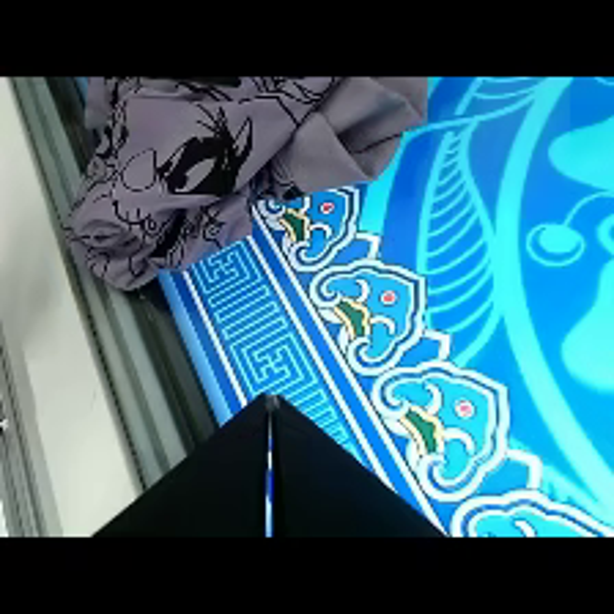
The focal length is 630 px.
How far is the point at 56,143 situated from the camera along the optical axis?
70.3 cm

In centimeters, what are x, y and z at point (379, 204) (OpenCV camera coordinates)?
(9.3, -11.2, 51.4)

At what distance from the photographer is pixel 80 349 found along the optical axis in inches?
21.38

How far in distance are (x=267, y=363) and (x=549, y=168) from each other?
257 millimetres

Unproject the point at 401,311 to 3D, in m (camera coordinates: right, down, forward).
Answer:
(0.099, -0.022, 0.462)

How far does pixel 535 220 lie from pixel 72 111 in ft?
1.74

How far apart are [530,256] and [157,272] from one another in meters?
0.30

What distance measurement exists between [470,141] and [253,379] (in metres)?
0.26

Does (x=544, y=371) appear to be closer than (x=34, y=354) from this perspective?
Yes

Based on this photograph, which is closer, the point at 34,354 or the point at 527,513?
the point at 527,513

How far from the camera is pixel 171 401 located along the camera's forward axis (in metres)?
0.49

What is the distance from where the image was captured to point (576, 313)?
41.3 centimetres

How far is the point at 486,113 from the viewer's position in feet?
1.69

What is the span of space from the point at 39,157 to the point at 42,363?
270 mm

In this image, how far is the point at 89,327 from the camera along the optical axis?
553mm

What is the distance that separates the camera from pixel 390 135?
1.718 ft

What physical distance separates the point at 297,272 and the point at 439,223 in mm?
117

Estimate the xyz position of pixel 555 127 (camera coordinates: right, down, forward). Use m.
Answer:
(0.222, -0.164, 0.485)

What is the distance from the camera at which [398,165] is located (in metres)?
0.53

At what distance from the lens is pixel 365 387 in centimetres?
44.3

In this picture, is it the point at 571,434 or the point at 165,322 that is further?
the point at 165,322
